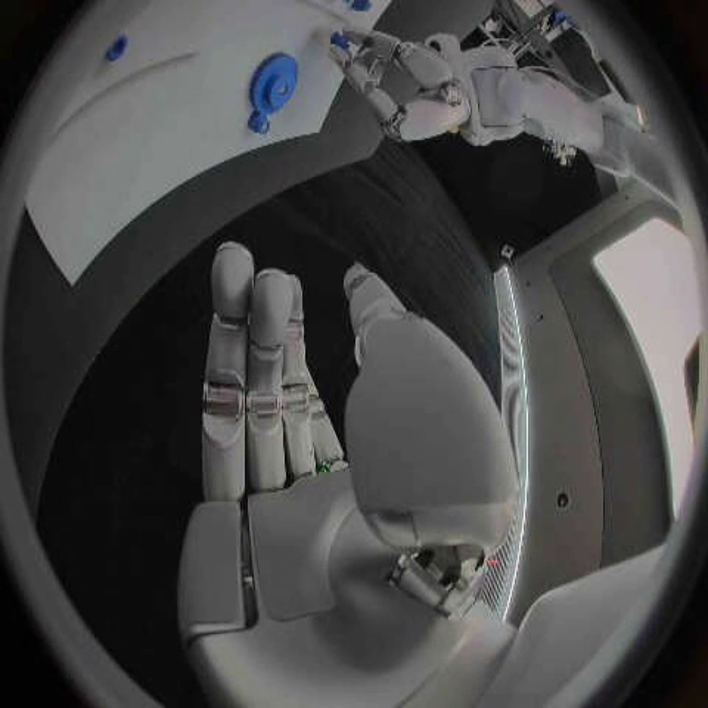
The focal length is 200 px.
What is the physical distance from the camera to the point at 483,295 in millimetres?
1876

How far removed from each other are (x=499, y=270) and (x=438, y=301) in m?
2.171

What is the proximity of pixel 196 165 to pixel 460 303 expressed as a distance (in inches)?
68.72

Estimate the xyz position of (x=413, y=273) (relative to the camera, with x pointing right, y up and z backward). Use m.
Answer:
(0.412, 0.404, -1.179)

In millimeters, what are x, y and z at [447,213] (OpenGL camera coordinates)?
(1065, 1209, -1776)

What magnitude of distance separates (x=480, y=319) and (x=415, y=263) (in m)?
0.990

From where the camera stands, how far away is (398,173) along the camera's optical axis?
4.589 ft

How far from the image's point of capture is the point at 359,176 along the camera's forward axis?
3.617 ft

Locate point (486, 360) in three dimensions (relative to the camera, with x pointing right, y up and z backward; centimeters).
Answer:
(128.1, -5.7, -158.7)

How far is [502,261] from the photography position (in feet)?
7.673

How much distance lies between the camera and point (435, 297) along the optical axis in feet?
4.161

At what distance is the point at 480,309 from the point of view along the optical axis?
1.730 meters

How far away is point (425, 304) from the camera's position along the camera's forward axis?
3.872 feet

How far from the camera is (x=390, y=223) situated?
3.798ft

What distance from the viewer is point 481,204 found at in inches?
75.56
